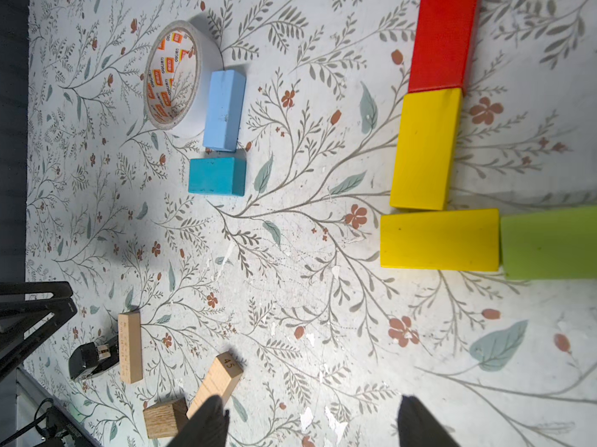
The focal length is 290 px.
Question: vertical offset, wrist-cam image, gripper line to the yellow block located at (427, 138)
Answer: 6.8 cm up

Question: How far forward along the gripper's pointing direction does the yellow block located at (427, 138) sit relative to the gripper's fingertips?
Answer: ~10.6 cm

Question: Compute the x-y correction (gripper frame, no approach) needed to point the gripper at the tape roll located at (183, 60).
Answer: 13.9 cm left / 11.9 cm up

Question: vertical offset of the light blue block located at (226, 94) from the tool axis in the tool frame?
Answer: 9.0 cm up

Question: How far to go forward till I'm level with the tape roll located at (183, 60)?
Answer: ~28.6 cm

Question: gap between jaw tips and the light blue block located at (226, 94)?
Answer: ~24.1 cm

